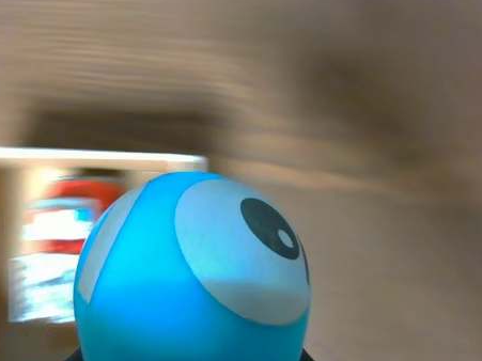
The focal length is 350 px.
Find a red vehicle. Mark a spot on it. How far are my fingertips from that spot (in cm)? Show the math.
Where the fingertips would meet: at (189, 312), depth ≈ 9.5 cm
Red vehicle: at (63, 214), depth ≈ 24.1 cm
Ahead = object depth − fingertip depth = 24.1 − 9.5 = 14.6 cm
Right of the fingertips ≈ -8.8 cm
Down from the fingertips ≈ -1.5 cm
Total distance = √(ahead² + right² + down²) = √(14.6² + (-8.8)² + (-1.5)²) = 17.1 cm
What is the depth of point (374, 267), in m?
0.284
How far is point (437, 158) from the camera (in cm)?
28.4
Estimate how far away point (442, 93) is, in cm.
28.6
